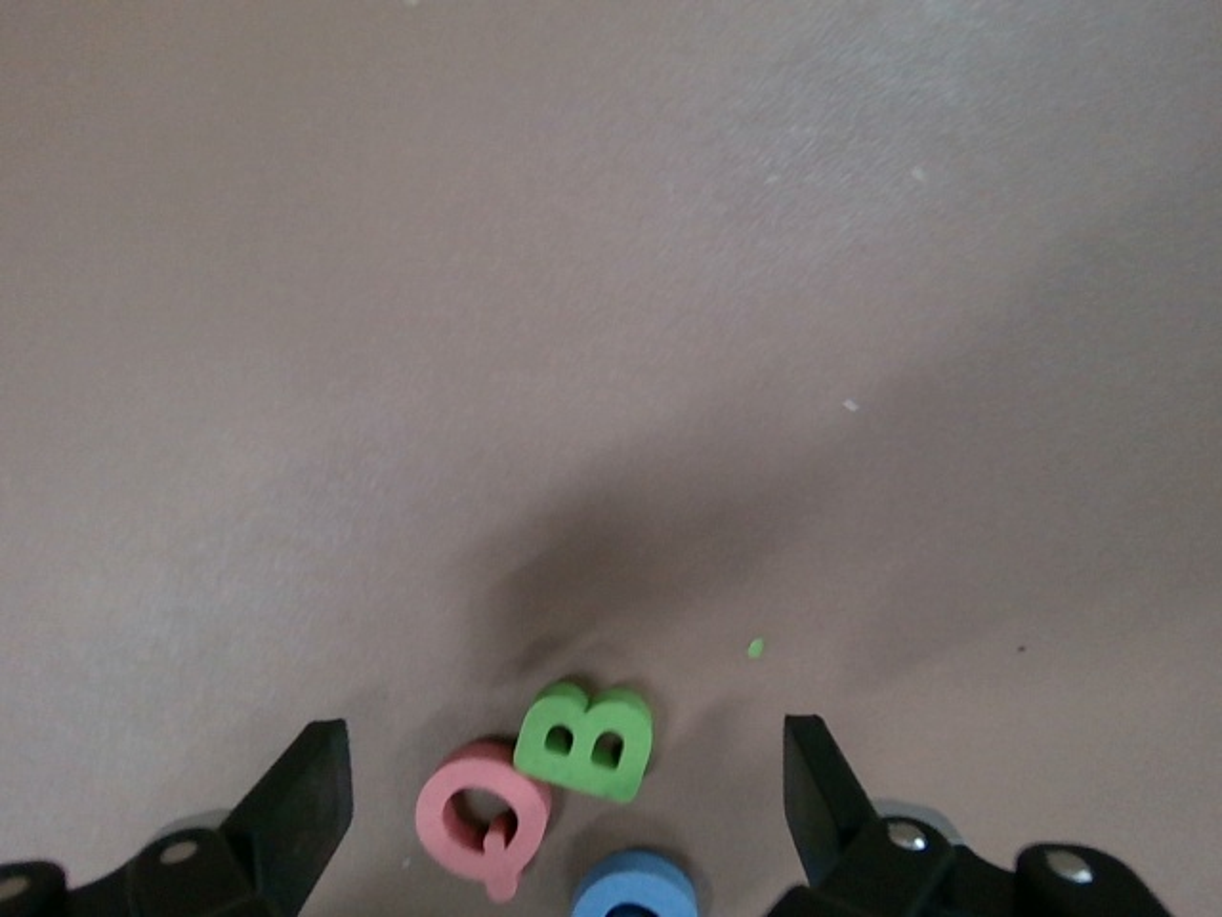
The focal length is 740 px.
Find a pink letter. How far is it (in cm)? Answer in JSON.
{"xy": [493, 854], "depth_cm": 18.2}
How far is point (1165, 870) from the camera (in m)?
0.181
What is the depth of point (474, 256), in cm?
16.9
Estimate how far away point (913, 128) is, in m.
0.160
